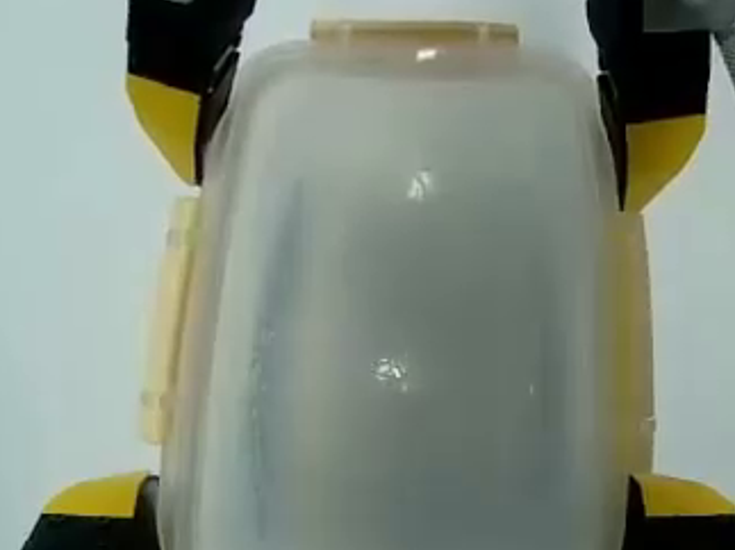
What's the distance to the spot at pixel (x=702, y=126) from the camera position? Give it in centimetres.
9.0 centimeters

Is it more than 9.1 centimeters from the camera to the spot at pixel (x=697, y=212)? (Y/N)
Y

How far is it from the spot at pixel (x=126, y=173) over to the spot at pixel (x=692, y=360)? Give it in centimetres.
26.1 centimeters

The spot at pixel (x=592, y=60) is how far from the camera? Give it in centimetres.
19.9 centimeters

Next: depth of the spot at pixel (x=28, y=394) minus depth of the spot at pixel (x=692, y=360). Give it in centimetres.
2.9 centimeters

